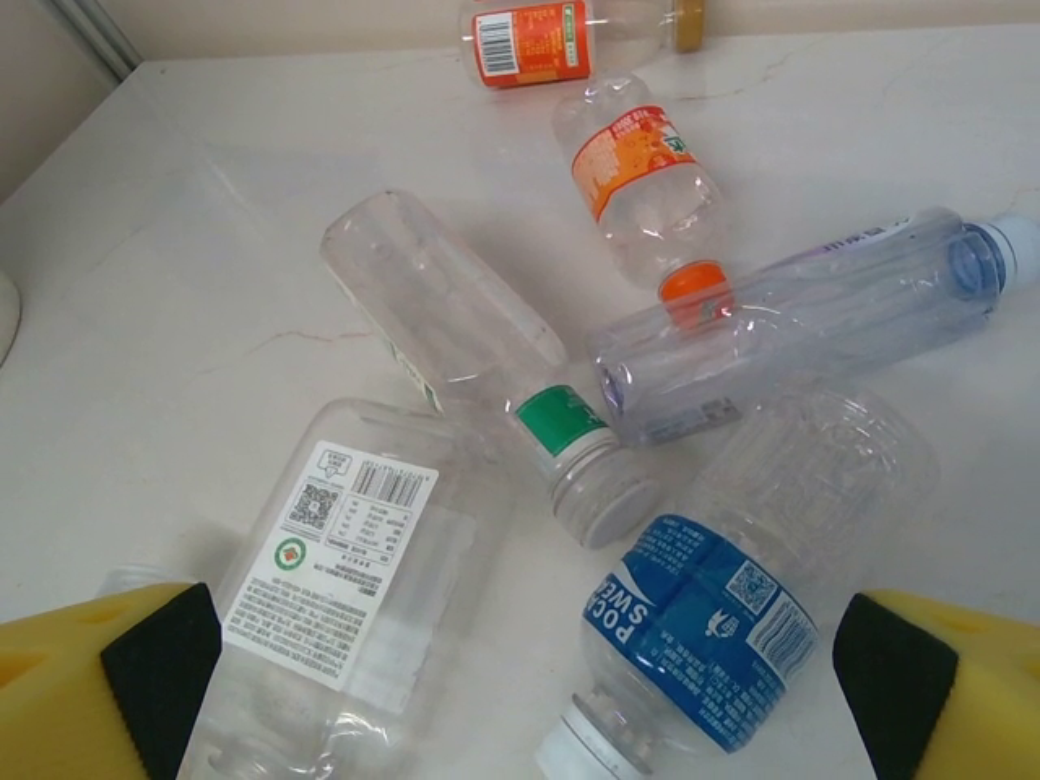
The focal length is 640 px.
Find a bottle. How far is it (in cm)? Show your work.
Position in the image: (879, 296)
Edge pixels: (801, 254), (843, 372)
Apparent size = √((843 − 801)² + (372 − 254)²) = 125 px
True size ≈ 5.3 cm
Depth = focal length × true size ÷ apparent size = 640 × 5.3 ÷ 125 = 27.1 cm
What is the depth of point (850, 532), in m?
0.20
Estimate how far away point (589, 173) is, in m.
0.33
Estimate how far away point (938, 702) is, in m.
0.07
